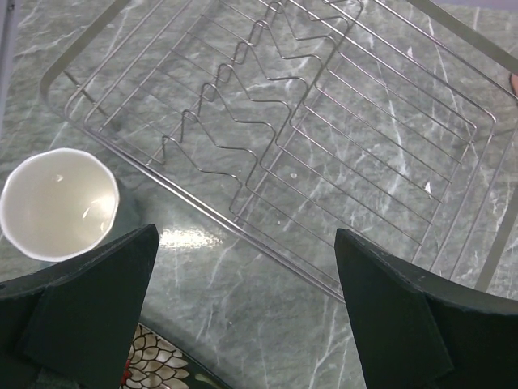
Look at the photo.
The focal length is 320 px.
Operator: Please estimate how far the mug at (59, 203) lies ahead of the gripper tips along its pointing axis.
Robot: approximately 8.5 centimetres
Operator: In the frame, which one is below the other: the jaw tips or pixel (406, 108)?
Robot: the jaw tips
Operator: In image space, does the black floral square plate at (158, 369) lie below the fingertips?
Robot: yes
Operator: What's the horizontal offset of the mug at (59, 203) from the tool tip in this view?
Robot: left 16.7 centimetres
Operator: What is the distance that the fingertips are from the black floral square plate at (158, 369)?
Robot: approximately 23.7 centimetres
